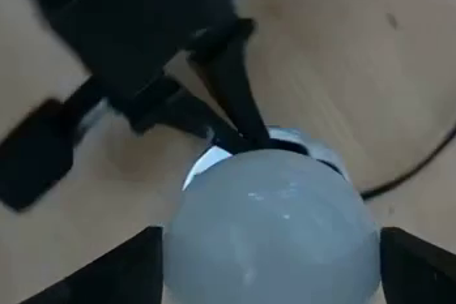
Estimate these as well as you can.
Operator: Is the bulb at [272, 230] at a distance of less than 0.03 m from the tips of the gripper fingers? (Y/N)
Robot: Y.
